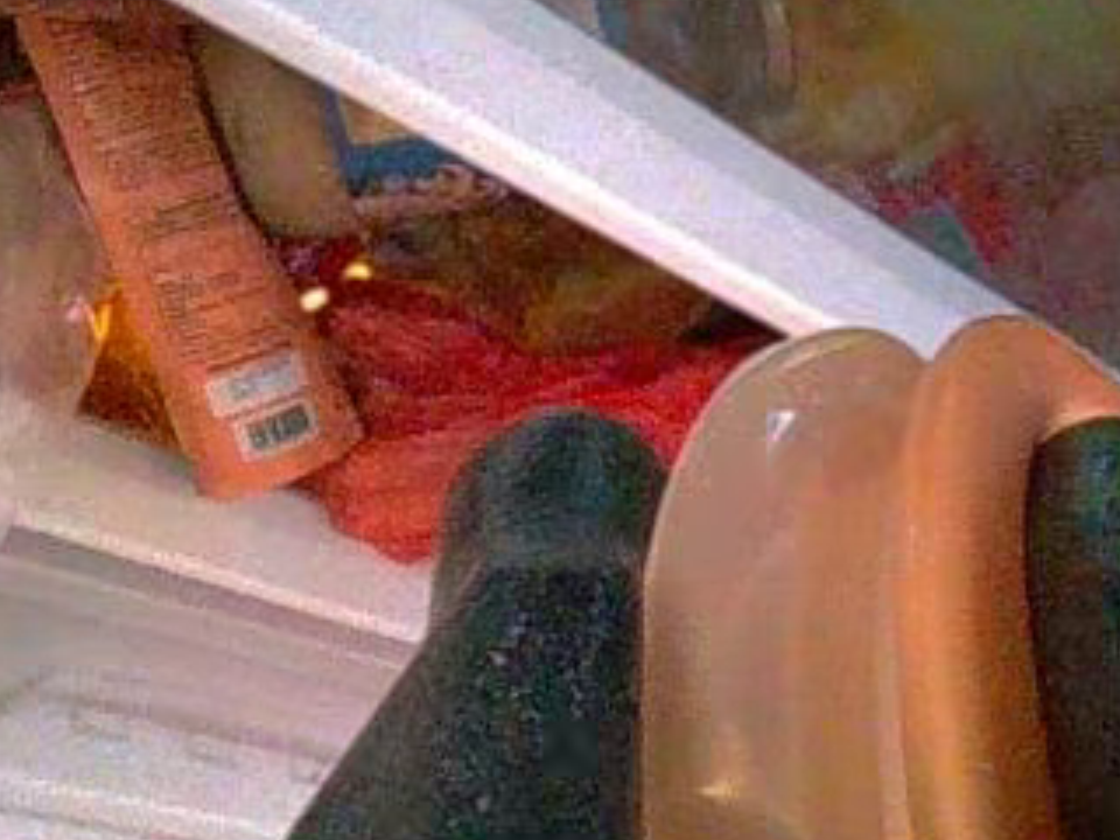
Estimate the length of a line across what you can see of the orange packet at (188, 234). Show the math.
Real span ≈ 3.6 cm
Edges: (115, 268), (242, 210)
Span in the image = √((242 − 115)² + (268 − 210)²) = 140 px
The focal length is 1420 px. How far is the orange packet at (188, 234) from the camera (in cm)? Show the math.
Depth = focal length × real span ÷ span in the image = 1420 × 3.6 ÷ 140 = 36.5 cm
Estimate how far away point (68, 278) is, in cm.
35.3
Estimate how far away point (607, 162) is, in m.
0.244
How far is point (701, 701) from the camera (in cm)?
7.7
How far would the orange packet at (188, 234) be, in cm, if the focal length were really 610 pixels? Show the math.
Depth = focal length × real span ÷ span in the image = 610 × 3.6 ÷ 140 = 15.7 cm
